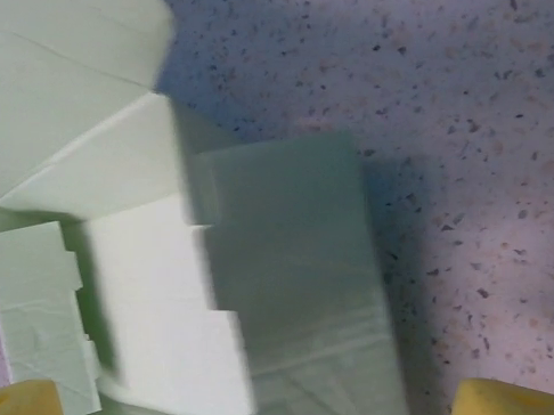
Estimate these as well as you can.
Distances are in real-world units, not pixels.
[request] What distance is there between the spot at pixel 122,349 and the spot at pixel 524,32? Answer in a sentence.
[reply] The spot at pixel 122,349 and the spot at pixel 524,32 are 208 millimeters apart.
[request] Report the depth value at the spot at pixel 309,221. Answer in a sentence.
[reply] Relative to the camera, the spot at pixel 309,221 sits at a depth of 104 millimeters.
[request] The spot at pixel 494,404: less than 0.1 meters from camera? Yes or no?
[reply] Yes
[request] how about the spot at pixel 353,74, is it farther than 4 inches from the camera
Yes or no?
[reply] Yes
